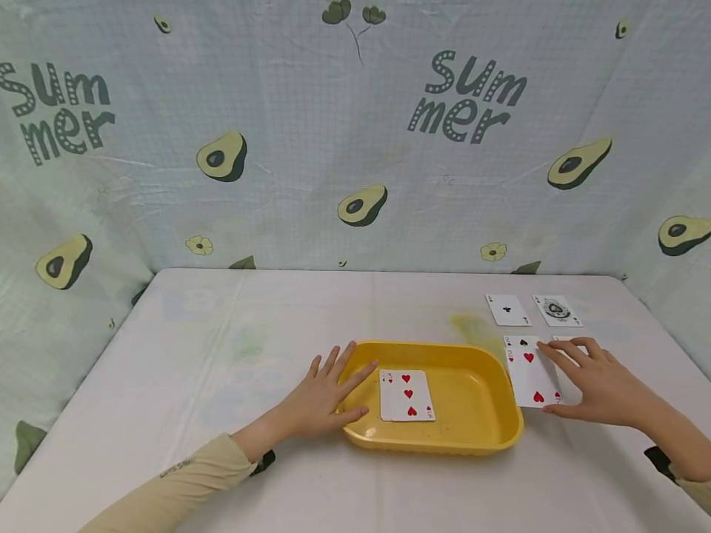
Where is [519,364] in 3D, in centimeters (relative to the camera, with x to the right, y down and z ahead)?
(23.2, 15.4, 51.1)

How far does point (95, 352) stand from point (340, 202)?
0.505 meters

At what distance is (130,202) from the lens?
2.015ft

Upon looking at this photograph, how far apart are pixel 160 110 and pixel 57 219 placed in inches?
9.26

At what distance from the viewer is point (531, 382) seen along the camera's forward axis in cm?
49.7

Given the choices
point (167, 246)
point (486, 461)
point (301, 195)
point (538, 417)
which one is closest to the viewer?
point (486, 461)

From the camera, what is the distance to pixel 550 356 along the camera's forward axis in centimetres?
48.9

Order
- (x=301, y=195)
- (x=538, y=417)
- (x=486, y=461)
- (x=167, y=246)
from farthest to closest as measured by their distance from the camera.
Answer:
(x=167, y=246), (x=301, y=195), (x=538, y=417), (x=486, y=461)

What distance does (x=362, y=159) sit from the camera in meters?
0.602

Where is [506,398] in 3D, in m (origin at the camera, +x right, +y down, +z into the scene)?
(0.230, 0.225, 0.550)

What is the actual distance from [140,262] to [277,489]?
52.5 cm

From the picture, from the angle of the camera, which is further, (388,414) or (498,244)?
(498,244)

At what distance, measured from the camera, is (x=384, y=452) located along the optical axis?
18.81 inches

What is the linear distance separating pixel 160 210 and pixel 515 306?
710 mm

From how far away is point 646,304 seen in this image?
713 millimetres

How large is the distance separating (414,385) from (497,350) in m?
0.169

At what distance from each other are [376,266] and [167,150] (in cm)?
46.0

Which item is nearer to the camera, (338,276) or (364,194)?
(364,194)

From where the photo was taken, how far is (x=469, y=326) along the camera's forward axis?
66.3 cm

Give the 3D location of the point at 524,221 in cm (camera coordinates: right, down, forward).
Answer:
(33.0, -9.8, 70.7)

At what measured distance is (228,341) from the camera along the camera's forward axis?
2.008 feet

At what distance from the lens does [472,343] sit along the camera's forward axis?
24.78 inches

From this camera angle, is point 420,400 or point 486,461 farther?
point 420,400
